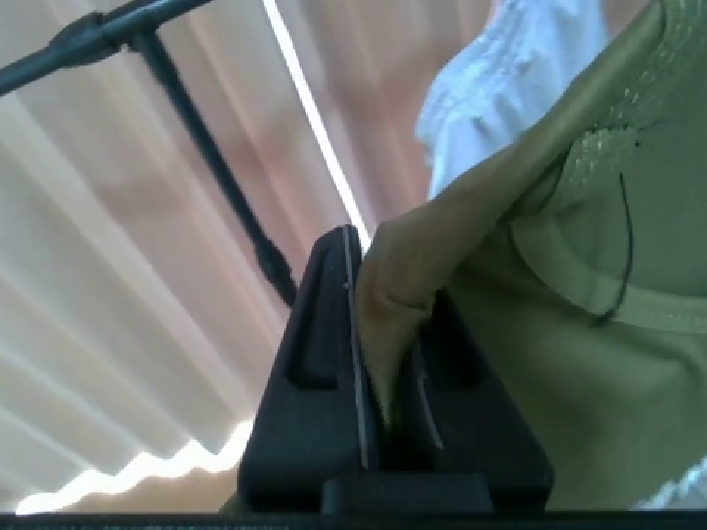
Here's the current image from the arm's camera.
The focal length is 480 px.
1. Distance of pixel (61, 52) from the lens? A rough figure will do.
15 inches.
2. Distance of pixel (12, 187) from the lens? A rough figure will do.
32 inches.
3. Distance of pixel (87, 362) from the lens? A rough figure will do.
43 inches.
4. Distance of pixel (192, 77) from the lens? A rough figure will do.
29 inches.
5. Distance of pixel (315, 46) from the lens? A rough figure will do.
29 inches.
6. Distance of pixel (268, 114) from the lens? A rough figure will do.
31 inches.
